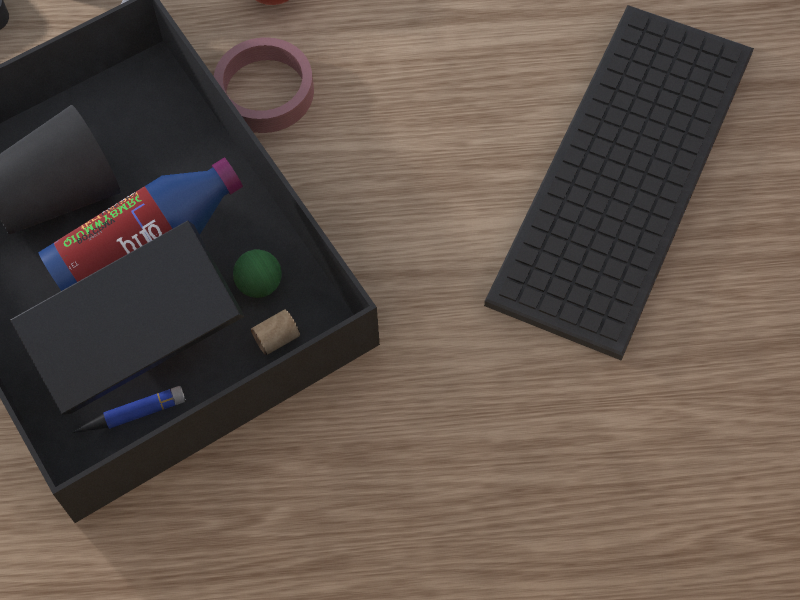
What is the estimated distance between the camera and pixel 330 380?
121.1 cm

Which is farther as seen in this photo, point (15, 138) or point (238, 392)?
point (15, 138)

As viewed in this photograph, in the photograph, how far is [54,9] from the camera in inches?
55.08

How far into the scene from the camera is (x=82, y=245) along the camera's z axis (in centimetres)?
116.0

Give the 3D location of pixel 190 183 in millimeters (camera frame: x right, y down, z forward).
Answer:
(-178, -99, 1180)

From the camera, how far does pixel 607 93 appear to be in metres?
1.320

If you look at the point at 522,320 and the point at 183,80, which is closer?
the point at 522,320

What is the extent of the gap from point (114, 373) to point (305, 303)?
0.644 feet

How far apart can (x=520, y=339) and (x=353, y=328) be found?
0.516 ft

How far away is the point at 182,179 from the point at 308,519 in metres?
0.306

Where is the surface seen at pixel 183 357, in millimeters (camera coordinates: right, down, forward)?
(-190, 50, 1221)

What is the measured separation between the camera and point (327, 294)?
1246 millimetres

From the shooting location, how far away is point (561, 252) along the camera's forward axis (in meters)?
1.244

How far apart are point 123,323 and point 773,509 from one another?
1.822 feet

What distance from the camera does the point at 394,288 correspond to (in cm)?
125.0

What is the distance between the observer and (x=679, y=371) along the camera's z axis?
3.965 feet

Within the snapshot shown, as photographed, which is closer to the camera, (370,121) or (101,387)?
(101,387)

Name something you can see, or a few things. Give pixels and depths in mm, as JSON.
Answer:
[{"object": "box", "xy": [127, 318], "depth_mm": 1126}, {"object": "bottle", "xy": [139, 221], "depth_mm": 1164}]
